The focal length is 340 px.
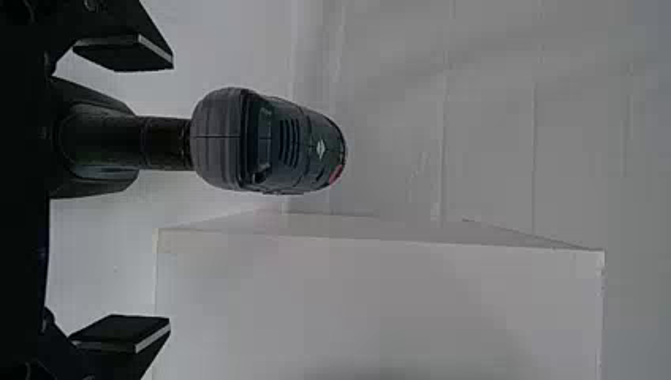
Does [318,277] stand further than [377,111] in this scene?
No

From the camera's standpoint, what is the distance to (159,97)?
315mm

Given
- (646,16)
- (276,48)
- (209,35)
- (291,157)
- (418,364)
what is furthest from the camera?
(646,16)

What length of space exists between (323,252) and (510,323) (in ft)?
0.58

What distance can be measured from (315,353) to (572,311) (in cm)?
22.9

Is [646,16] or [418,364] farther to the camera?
[646,16]

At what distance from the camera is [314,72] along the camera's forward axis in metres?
0.89

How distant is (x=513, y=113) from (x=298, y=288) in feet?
2.60

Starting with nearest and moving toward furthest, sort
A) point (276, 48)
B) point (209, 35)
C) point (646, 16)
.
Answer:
point (209, 35) < point (276, 48) < point (646, 16)

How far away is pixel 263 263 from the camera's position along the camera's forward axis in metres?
0.31

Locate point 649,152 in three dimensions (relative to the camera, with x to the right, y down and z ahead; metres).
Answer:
(0.784, -0.099, 0.843)

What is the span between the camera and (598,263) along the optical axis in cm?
29.3

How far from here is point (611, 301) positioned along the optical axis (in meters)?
0.84

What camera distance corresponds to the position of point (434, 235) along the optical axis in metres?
0.36

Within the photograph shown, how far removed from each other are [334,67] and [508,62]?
17.55 inches

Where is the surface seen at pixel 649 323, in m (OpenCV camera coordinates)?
(0.776, 0.323, 0.836)

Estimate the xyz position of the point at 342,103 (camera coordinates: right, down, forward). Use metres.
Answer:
(0.021, -0.230, 0.885)

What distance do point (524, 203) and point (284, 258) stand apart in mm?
756

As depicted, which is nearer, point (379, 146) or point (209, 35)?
point (209, 35)

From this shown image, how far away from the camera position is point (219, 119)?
0.13 metres

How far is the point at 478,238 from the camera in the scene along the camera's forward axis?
0.35 m

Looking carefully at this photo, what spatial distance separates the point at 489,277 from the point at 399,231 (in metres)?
0.10

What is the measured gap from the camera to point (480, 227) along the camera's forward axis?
1.538 ft
